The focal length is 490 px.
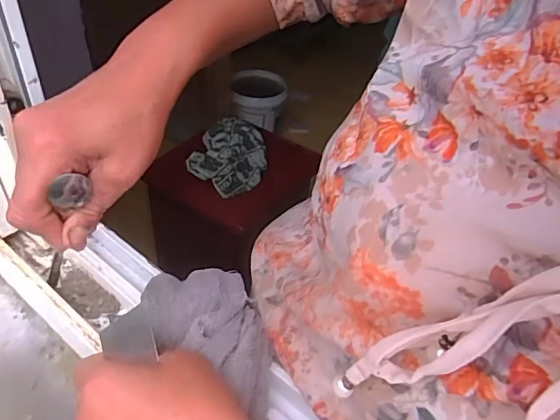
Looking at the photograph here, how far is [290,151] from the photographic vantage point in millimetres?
1325

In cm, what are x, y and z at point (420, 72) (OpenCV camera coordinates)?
(6.5, -6.3, 22.8)

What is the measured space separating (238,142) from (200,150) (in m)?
0.100

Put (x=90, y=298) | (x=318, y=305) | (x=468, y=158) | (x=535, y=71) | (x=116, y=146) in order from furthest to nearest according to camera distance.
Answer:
1. (x=90, y=298)
2. (x=116, y=146)
3. (x=318, y=305)
4. (x=468, y=158)
5. (x=535, y=71)

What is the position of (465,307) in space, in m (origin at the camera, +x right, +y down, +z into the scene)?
(0.072, 0.038, 0.193)

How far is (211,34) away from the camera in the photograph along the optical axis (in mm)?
326

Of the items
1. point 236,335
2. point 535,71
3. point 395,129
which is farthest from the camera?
point 236,335

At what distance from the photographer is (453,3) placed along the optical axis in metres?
0.238

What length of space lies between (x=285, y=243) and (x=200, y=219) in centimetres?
77.5

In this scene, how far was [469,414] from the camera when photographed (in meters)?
0.192

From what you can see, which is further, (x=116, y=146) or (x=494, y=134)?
(x=116, y=146)

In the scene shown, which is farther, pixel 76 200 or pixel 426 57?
pixel 76 200

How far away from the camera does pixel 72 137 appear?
0.894ft

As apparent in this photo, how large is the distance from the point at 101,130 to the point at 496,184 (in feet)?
0.689

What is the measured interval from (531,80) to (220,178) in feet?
3.434

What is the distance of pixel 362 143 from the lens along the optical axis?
0.249m

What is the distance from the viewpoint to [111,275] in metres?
0.386

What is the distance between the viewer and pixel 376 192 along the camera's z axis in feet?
0.731

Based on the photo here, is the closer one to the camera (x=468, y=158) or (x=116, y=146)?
(x=468, y=158)

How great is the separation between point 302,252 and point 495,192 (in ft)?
0.633

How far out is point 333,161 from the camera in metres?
0.268

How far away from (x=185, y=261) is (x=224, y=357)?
76.8 centimetres

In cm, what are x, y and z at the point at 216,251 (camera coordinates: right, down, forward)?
(-13.9, 9.0, 108.4)
